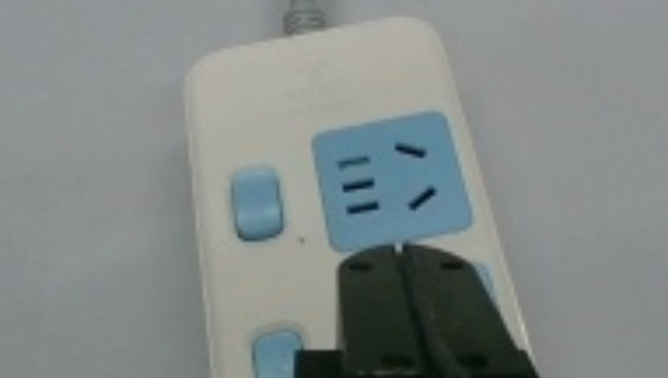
| the surface at [435, 148] depth estimate | 0.189 meters |
| the surface at [57, 264] depth estimate | 0.217 meters |
| straight-line distance the surface at [152, 215] to the surface at [57, 264] | 0.030 meters |
| viewer distance to the surface at [382, 222] | 0.180 meters |
| the surface at [61, 103] depth (from camera) | 0.244 meters |
| depth order the surface at [155, 92] vs the surface at [428, 281] - farther | the surface at [155, 92] |
| depth reading for the surface at [152, 215] | 0.221 meters |
| the surface at [155, 92] → the surface at [428, 281] length | 0.162 meters |
